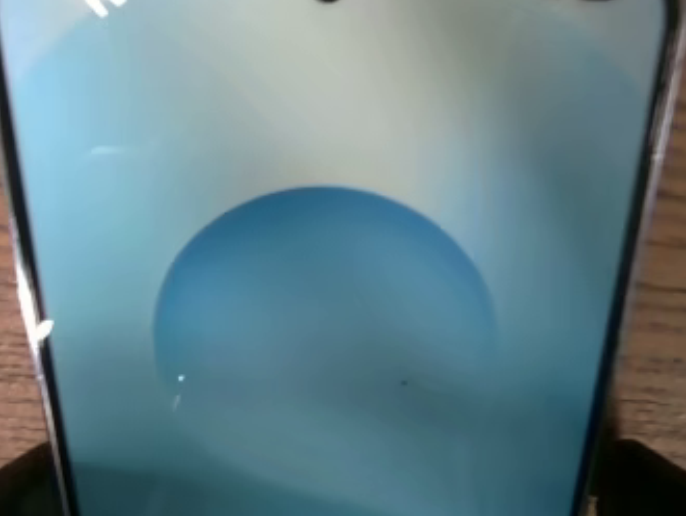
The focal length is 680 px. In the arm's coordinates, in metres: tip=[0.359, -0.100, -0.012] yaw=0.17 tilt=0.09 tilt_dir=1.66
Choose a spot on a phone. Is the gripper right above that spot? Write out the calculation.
Phone: at (333, 111)
Spot straight below the gripper: (335, 477)
Offset right in the image ≈ 0.000 m
Offset up in the image ≈ 0.053 m
Image right, in the arm's axes = (cos(yaw), sin(yaw)) = (cos(0.17), sin(0.17)) = (0.986, 0.169)
Image up, in the arm's axes = (-sin(yaw), cos(yaw)) = (-0.169, 0.986)
Move = offset right * image right + offset up * image up = 0.000 * (0.986, 0.169) + 0.053 * (-0.169, 0.986) = (-0.009, 0.052) m
Goal = tip + move = (0.359, -0.100) + (-0.009, 0.052) = (0.350, -0.048) m
Length of the move = sqrt((-0.009)^2 + 0.052^2) = 0.053 m
Lined up (within 0.02 m)? 0.053 >= 0.02, so no
